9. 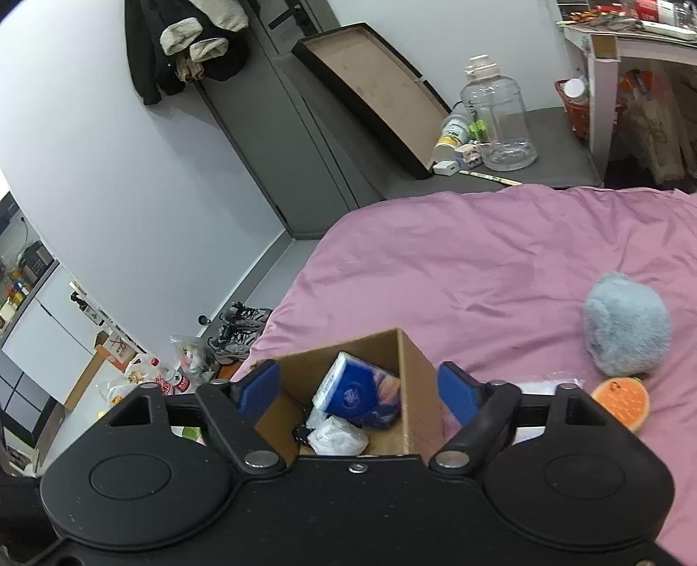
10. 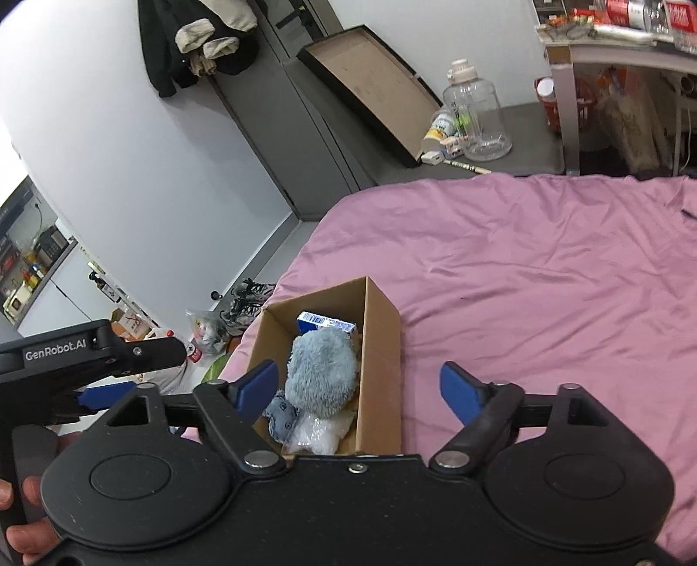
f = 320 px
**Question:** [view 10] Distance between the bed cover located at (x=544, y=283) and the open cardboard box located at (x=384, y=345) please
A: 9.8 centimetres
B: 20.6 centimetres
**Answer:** B

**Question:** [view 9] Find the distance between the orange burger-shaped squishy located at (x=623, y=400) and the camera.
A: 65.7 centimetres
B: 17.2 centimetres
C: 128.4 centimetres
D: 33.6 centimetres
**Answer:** B

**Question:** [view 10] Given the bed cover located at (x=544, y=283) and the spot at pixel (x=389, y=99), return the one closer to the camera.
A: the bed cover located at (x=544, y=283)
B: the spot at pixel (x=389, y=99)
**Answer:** A

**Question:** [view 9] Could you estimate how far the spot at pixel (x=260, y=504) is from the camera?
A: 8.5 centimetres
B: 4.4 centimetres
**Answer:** B

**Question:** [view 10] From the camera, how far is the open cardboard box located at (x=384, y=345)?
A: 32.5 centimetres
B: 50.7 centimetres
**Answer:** A

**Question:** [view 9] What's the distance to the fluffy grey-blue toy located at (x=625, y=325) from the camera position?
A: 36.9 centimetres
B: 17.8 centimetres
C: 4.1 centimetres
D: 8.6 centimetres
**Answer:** B

